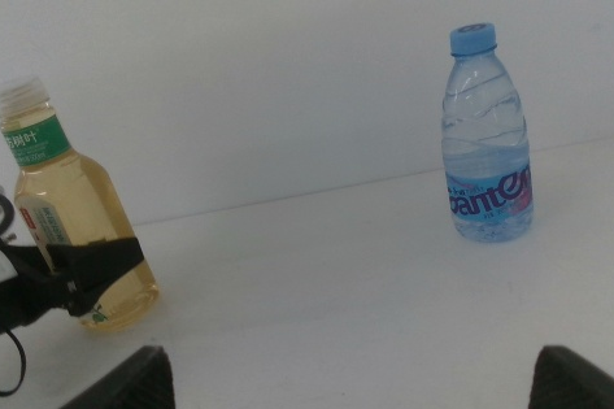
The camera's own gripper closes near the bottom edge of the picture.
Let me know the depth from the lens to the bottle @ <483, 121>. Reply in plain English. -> About 428 millimeters from the camera.
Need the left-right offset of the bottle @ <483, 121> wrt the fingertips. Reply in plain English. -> I'd say 112 millimeters right.
